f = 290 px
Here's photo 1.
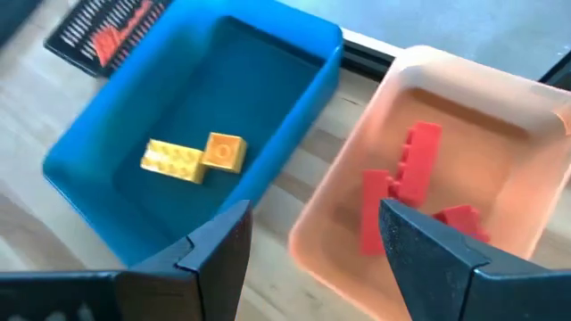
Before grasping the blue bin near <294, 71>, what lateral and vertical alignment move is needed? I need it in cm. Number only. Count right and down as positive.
[-0.6, -3.7]
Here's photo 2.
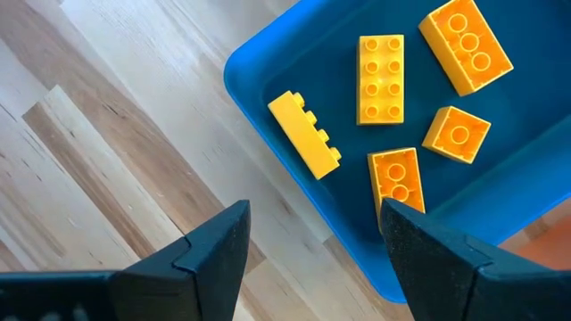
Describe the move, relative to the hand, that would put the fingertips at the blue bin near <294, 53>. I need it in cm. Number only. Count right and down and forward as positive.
[-0.7, -5.5, +14.7]
